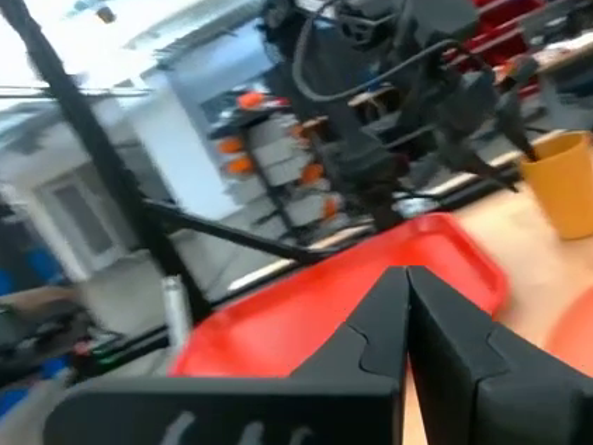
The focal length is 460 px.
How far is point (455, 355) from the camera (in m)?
0.07
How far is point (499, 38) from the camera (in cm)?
353.2
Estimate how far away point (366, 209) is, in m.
0.75
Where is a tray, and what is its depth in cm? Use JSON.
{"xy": [262, 336], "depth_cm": 62.3}
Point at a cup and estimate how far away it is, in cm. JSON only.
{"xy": [561, 176], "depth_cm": 46.4}
